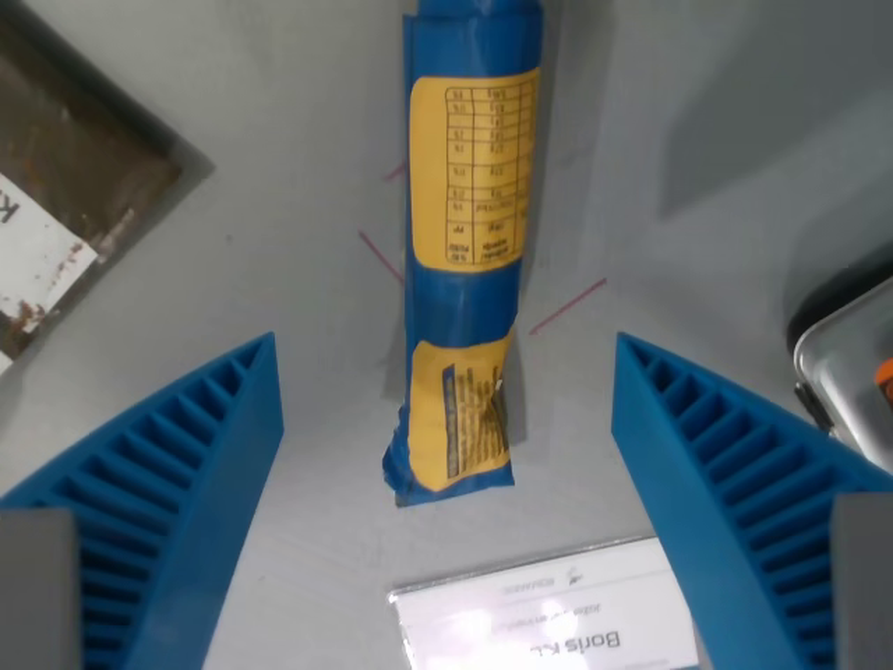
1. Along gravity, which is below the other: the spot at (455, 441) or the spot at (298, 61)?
the spot at (298, 61)
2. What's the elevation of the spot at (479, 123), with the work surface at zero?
~33 millimetres
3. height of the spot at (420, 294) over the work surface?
~26 millimetres
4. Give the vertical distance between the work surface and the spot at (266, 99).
~0 millimetres
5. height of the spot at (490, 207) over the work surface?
~34 millimetres
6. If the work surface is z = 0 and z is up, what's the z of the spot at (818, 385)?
~19 millimetres
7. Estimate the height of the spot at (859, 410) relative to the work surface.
~21 millimetres
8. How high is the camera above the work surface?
~245 millimetres
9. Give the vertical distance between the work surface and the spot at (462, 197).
~34 millimetres
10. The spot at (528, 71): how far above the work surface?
~30 millimetres
